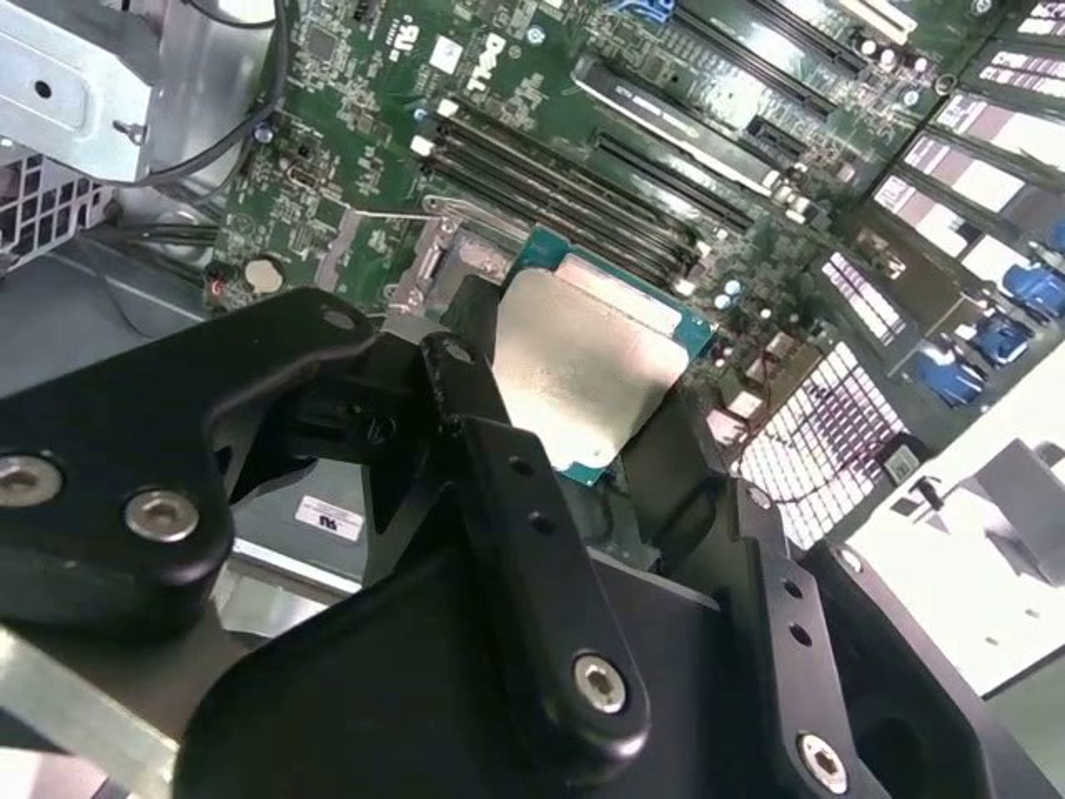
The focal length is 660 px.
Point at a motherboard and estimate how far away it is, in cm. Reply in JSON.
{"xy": [696, 142], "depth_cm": 25.2}
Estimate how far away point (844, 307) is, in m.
0.306
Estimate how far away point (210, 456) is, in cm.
6.9
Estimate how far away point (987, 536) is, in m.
0.461
